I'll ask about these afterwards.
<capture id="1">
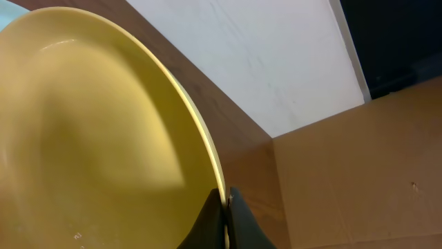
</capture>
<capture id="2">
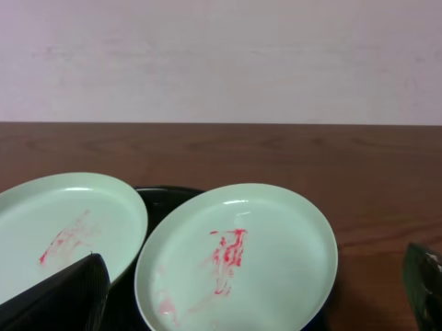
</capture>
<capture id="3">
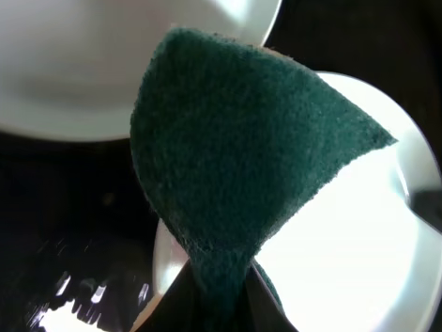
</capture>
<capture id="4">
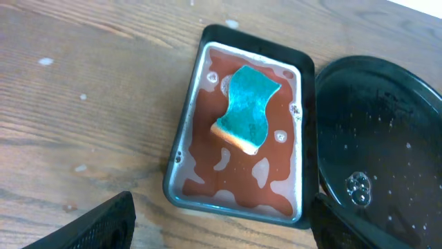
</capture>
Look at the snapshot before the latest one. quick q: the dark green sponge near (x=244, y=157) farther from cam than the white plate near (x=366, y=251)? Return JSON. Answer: {"result": false}
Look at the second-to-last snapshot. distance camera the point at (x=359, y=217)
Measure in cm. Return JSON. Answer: {"result_cm": 19.5}
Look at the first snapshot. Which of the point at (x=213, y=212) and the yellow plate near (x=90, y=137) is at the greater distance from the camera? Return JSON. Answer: {"result": "yellow plate near (x=90, y=137)"}
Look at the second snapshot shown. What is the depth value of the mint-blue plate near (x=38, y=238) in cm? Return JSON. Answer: {"result_cm": 32.4}
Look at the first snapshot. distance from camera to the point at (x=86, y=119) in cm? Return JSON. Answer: {"result_cm": 12.9}
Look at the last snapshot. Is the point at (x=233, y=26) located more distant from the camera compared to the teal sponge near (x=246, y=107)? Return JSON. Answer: {"result": true}
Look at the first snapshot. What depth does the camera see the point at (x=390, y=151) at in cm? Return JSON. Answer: {"result_cm": 57.0}
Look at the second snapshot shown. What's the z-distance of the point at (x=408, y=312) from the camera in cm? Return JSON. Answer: {"result_cm": 24.7}
